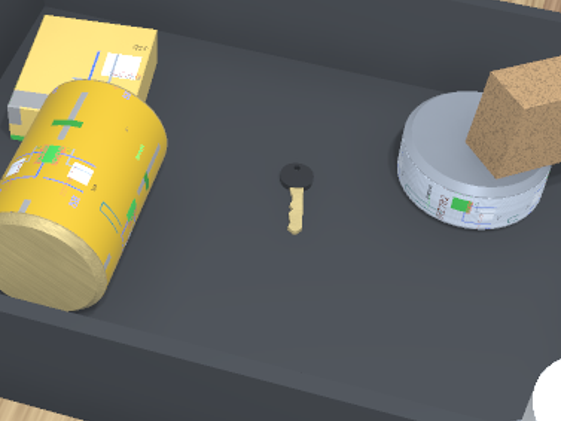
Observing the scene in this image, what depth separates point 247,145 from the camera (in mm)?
749

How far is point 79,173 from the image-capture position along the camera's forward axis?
24.63 inches

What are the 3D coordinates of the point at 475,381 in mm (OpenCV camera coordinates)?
(99, 87, 648)

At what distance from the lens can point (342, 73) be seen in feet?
2.62

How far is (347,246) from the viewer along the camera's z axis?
27.63 inches

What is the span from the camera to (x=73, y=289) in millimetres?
631

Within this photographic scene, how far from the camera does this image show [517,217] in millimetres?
714

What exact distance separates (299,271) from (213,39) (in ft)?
0.64

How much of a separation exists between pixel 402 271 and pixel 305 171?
0.283 ft

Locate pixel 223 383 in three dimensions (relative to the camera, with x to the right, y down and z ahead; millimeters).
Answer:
(-25, 77, 562)

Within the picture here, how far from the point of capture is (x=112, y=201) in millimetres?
631

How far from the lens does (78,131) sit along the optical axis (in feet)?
2.11

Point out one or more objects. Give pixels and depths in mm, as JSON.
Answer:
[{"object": "can", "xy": [70, 195], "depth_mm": 616}, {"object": "box", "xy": [542, 113], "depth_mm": 662}, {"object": "key", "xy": [296, 191], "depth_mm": 722}]
